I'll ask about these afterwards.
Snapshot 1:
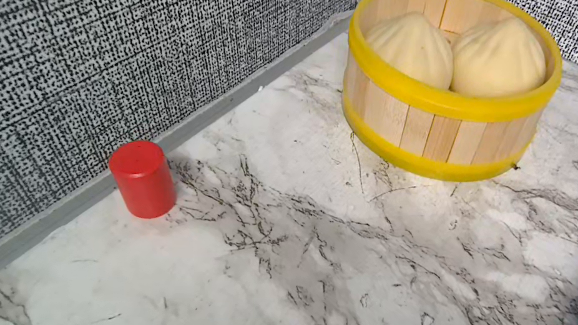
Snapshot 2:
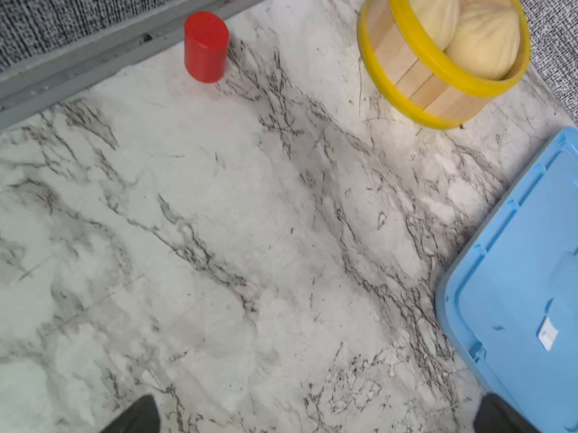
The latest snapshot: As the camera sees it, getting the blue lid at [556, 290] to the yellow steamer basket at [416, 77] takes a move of 16.3 cm to the left, 18.8 cm up and 5.3 cm back.
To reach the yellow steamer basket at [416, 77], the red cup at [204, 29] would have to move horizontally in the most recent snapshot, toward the right.
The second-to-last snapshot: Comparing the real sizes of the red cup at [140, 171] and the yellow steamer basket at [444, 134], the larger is the yellow steamer basket.
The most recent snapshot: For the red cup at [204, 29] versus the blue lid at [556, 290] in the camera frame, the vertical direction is up.
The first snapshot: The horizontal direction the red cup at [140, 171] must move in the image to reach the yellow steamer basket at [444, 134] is right.
